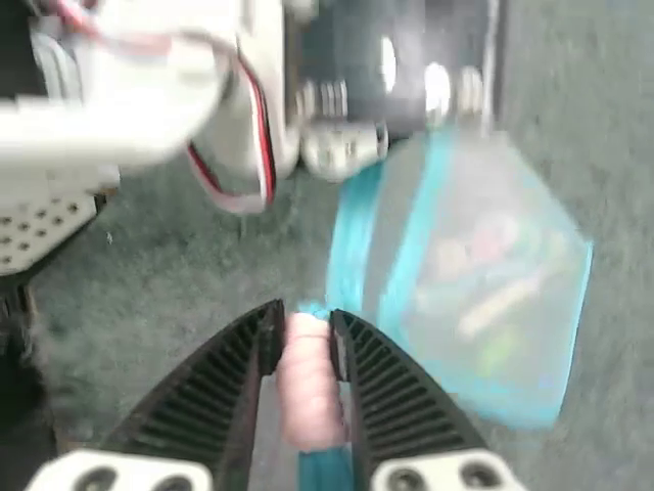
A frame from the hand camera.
What depth does the camera see the point at (450, 411) at, in mm? Just the number.
Answer:
91
What depth does the camera see the point at (80, 305) at, in mm? Just the number.
Answer:
267
What depth does the camera see the point at (290, 289) at, in mm? Just the number.
Answer:
292
What depth does the camera see the point at (405, 195) at, in mm? Just the number.
Answer:
309
What depth does the camera see the point at (186, 387) at, in mm? Just the number.
Answer:
93
What depth does the camera see the point at (270, 226) at, in mm? Just the number.
Answer:
288
